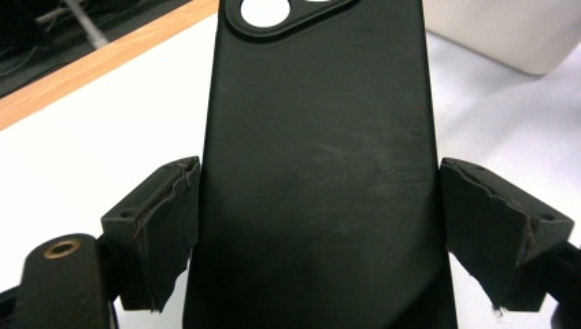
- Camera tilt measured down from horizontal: 57°
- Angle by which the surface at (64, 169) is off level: 0°
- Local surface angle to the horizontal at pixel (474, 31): 85°
